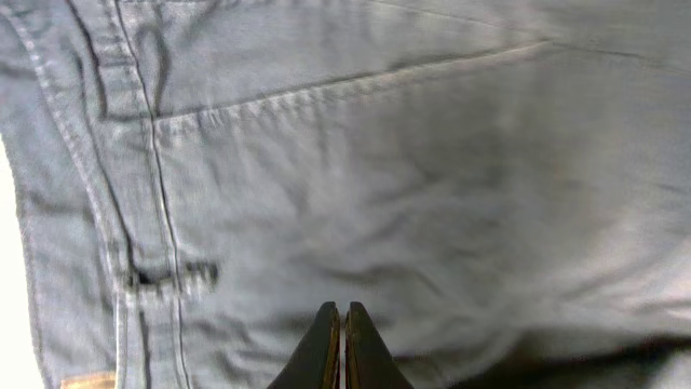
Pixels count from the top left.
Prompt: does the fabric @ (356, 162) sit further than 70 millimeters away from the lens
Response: yes

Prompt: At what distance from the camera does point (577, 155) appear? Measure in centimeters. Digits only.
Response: 18.4

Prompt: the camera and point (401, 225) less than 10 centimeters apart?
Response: no

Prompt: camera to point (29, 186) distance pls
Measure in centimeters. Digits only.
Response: 12.9

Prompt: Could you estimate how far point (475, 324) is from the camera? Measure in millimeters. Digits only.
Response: 216

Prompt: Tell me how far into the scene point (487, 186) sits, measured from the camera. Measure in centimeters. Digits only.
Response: 17.8

